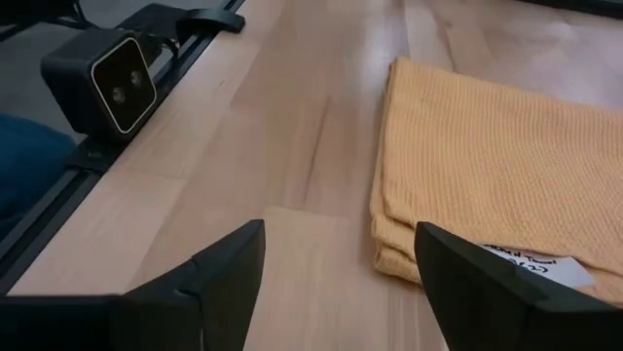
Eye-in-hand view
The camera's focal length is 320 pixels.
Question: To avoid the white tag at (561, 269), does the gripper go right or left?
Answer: left

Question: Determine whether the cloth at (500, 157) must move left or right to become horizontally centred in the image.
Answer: left

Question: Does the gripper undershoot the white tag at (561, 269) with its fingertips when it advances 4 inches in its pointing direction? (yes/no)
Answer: no

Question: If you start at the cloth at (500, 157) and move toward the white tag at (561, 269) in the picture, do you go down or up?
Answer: down

